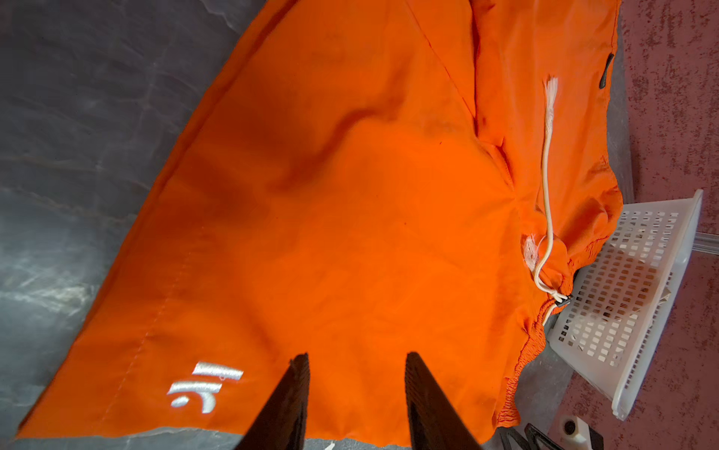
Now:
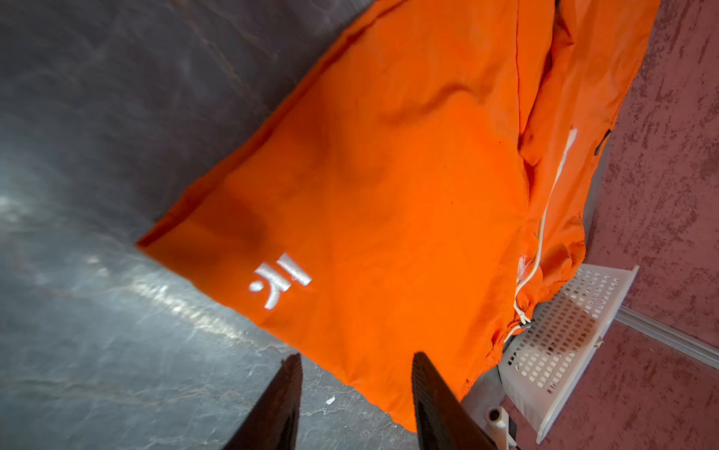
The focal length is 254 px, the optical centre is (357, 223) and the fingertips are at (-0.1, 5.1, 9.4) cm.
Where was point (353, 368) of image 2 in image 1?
[343, 422]
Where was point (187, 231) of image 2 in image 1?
[66, 389]
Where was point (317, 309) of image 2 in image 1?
[261, 395]
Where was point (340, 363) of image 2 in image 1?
[322, 426]
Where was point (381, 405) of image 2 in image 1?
[394, 443]
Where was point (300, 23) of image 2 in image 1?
[115, 125]
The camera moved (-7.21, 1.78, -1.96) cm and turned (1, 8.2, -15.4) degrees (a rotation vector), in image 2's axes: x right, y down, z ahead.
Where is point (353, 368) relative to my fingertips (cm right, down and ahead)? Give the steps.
In image 1: (343, 422)
Lens distortion: small
With the camera's turn undone = (343, 422) rotated by (-1, -8.2, 15.4) degrees = (250, 420)
Shift in x = 250 - 353 = -103 px
Pixels from centre = 250 - 357 = -107 px
Depth = (focal length * move right - pixels from centre * move ahead) / shift = (254 * (-7.21) - (-107) * (-1.96)) / (-103) = (-1831.34 - 209.72) / (-103) = -2041.06 / (-103) = 19.8 cm
Right of the camera ~ -0.3 cm
Down from the camera ~ 10.6 cm
Offset = (right, down, depth) - fingertips = (-0.3, 10.6, 19.8) - (-0.1, 5.1, 9.4) = (-0.2, 5.5, 10.4) cm
If I closed now, would that point be between the fingertips? no
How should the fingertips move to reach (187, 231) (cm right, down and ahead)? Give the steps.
In image 1: (66, 389)
Lens distortion: small
With the camera's turn undone = (66, 389) rotated by (-1, -8.2, 15.4) degrees = (-86, 325)
Shift in x = -86 - 187 = -273 px
Pixels from centre = -86 - 357 = -443 px
Depth = (focal length * move right - pixels from centre * move ahead) / shift = (254 * (-7.21) - (-443) * (-1.96)) / (-273) = (-1831.34 - 868.28) / (-273) = -2699.62 / (-273) = 9.9 cm
Right of the camera = (x - centre x) * depth / focal length = (187 - 357) * 9.9 / 254 = -6.6 cm
Down from the camera = (y - centre y) * depth / focal length = (231 - 223) * 9.9 / 254 = 0.3 cm
Offset = (right, down, depth) - fingertips = (-6.6, 0.3, 9.9) - (-0.1, 5.1, 9.4) = (-6.5, -4.8, 0.5) cm
If I closed now, would that point be between the fingertips? no
